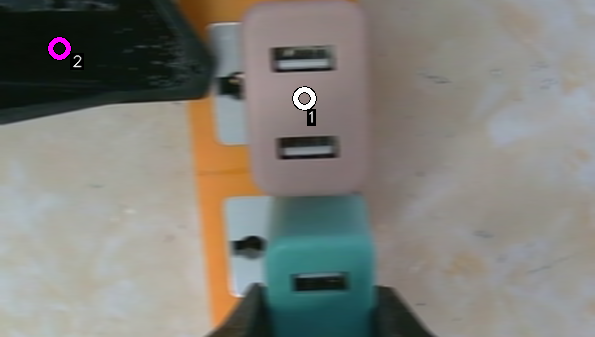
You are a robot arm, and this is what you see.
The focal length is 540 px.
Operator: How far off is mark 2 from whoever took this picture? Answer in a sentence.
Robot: From the viewpoint of this photo, mark 2 is 12.0 cm away.
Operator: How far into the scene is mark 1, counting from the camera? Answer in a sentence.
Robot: Mark 1 sits 10.8 cm from the camera.
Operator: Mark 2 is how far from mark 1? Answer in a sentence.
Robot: The actual distance between mark 1 and mark 2 is close to 5.4 cm.
